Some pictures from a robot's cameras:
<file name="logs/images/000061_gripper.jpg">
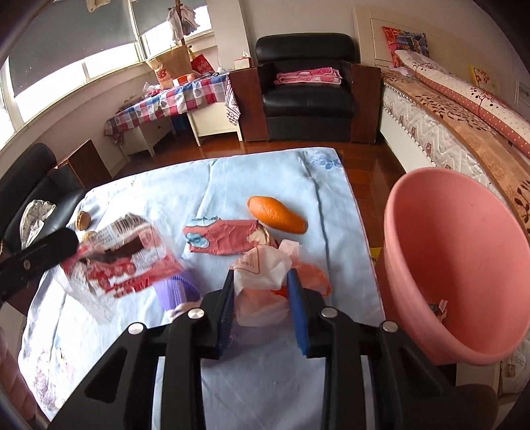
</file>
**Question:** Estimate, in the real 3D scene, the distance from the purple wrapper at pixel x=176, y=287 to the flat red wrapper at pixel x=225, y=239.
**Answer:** 62 mm

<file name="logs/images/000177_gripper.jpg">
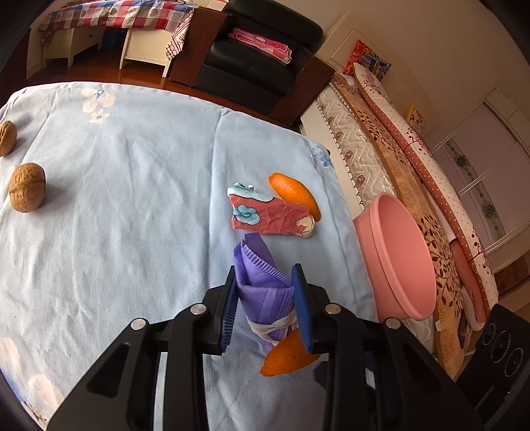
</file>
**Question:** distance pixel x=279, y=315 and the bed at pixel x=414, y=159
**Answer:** 1014 mm

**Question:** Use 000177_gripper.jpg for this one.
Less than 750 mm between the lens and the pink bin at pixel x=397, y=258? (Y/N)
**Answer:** Y

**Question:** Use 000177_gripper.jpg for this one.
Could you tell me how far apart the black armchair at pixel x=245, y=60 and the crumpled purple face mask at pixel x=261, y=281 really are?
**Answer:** 1250 mm

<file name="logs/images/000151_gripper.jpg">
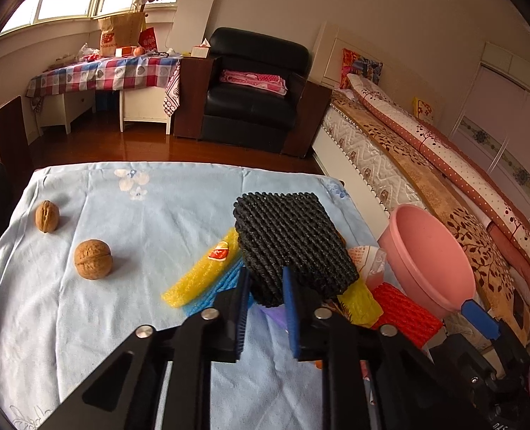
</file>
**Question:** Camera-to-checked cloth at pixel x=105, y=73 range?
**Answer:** 831 mm

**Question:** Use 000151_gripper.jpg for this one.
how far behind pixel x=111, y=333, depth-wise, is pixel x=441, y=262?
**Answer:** 217 mm

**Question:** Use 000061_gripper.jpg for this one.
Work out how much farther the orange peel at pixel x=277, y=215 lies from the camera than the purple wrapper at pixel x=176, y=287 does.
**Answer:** 48 mm

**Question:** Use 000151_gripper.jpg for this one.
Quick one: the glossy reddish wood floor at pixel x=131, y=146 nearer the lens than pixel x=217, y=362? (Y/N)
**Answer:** N

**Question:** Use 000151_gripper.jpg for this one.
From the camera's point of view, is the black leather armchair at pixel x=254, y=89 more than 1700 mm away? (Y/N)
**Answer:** N

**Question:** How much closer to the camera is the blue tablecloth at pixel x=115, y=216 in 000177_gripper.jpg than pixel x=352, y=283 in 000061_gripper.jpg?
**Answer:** 24 mm

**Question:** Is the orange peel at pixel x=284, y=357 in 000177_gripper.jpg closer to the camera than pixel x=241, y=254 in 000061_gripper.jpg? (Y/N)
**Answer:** Y

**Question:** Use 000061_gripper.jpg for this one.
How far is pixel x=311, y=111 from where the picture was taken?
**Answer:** 1073 mm

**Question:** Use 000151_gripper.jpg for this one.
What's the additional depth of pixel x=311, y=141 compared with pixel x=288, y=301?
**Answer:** 1307 mm

